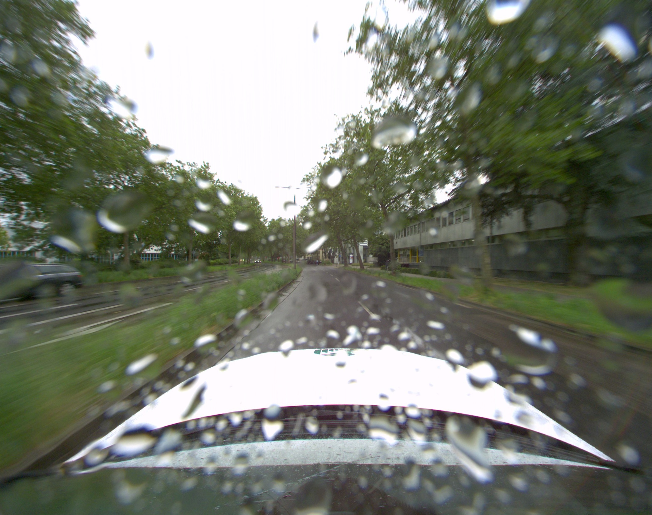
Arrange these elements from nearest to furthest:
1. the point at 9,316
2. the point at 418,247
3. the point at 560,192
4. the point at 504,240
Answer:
the point at 9,316
the point at 560,192
the point at 504,240
the point at 418,247

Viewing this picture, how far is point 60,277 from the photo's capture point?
1066 cm

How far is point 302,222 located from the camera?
4588 centimetres

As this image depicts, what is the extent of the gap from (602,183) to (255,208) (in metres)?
47.8

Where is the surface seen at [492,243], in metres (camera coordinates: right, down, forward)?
(15.19, -1.16, 22.86)

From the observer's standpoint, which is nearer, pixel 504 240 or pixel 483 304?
pixel 483 304

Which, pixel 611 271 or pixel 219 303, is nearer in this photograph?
pixel 219 303

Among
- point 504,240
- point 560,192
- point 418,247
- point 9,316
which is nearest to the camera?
point 9,316

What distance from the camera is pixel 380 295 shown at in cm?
1079

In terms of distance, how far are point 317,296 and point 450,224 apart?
24.5 m

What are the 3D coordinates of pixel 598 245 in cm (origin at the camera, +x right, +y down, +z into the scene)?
(1571, -64, 1429)

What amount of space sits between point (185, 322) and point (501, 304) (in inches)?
329

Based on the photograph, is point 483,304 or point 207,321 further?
point 483,304

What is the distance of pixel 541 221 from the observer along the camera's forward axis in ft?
56.8

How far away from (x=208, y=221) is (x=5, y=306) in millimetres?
24643

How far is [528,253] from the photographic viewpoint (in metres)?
19.0

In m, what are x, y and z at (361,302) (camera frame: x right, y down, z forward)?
(1.15, 1.69, 8.96)

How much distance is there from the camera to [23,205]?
13568mm

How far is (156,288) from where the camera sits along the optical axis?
13720 millimetres

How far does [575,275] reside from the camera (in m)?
12.8

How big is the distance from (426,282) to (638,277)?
10.5m

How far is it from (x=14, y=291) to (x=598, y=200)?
2379cm

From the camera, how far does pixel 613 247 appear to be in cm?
1357
